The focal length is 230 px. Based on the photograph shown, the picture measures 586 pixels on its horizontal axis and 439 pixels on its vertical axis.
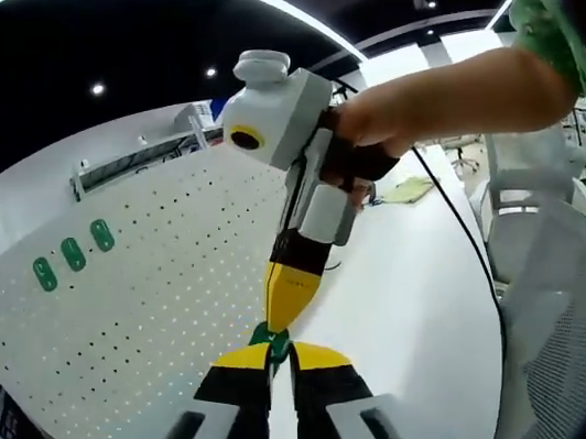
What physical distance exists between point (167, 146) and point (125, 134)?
670mm

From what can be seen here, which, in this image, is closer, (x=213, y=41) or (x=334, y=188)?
(x=334, y=188)

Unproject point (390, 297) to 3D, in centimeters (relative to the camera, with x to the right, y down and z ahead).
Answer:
(18.2, 14.1, 38.7)

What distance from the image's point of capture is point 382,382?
0.233 metres

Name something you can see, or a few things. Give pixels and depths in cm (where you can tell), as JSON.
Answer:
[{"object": "loose green hook", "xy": [273, 341]}, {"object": "white pegboard mounting plate", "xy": [139, 295], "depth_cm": 26.0}, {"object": "mesh office chair", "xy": [563, 328]}]

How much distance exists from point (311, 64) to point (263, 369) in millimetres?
5607

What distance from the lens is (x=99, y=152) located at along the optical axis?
1968mm

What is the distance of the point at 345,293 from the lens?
1.509 ft

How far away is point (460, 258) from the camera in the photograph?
381 millimetres

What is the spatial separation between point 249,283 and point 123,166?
2.487m

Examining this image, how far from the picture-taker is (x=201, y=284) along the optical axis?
34.2 centimetres

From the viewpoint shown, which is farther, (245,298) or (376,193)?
(376,193)

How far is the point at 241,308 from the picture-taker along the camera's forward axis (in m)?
0.396

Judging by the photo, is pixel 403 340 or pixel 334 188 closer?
pixel 334 188

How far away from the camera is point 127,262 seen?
0.256 meters

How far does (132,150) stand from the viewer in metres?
1.836

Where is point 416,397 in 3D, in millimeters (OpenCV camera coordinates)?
(155, 208, 188)

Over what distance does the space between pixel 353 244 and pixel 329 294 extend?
0.213 meters
